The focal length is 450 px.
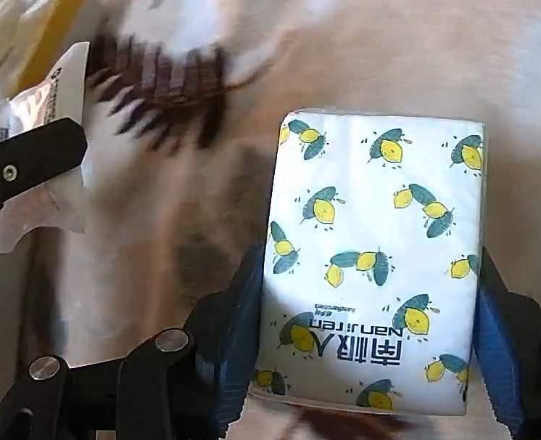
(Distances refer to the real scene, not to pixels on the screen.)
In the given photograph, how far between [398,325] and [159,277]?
0.140m

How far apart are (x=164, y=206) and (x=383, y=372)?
5.95 inches

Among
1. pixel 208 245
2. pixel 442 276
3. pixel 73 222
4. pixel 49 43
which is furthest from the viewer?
pixel 49 43

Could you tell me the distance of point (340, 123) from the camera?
111mm

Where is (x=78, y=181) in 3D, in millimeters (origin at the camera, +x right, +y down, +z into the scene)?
(-75, -12, 162)

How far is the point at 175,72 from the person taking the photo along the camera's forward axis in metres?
0.245

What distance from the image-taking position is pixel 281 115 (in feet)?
0.674

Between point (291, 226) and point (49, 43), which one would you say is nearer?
point (291, 226)

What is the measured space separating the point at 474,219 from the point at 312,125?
0.047 meters

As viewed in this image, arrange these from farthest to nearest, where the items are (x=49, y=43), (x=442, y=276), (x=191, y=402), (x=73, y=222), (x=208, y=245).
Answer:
(x=49, y=43)
(x=208, y=245)
(x=73, y=222)
(x=442, y=276)
(x=191, y=402)

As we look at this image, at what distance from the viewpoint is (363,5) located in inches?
7.93

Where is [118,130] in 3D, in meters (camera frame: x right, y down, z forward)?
(-0.093, -0.050, 0.255)

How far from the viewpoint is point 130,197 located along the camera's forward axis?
23.5cm

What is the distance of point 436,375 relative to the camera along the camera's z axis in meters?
0.095

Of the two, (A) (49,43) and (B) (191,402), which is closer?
(B) (191,402)

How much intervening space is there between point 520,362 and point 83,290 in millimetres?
225

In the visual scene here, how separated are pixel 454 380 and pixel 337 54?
15.9cm

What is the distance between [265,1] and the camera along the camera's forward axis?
0.742 feet

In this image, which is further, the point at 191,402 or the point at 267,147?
the point at 267,147

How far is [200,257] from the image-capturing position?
20.5 cm

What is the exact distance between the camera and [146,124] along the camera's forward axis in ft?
0.802

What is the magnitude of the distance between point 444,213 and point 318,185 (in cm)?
3.2

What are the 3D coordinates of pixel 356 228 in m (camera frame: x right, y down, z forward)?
(0.020, 0.002, 0.105)
